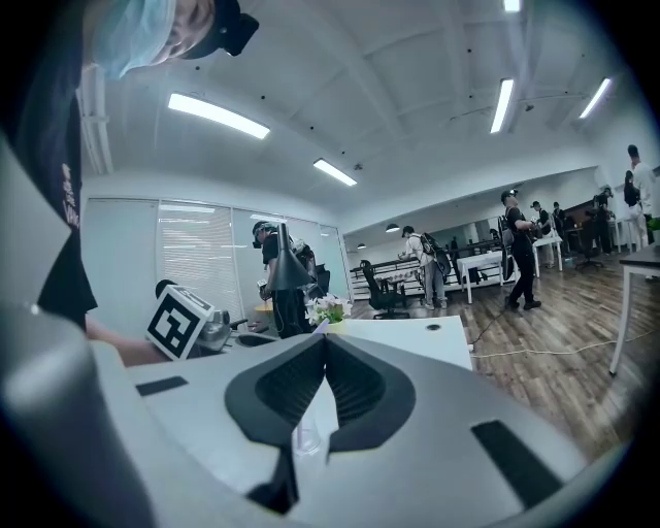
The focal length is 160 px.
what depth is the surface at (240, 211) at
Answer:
2501 mm
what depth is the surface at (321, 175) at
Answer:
3653 mm
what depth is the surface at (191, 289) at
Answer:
1702 mm
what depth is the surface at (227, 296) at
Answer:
2060 mm
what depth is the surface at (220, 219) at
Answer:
2202 mm
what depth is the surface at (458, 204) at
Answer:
3680 mm
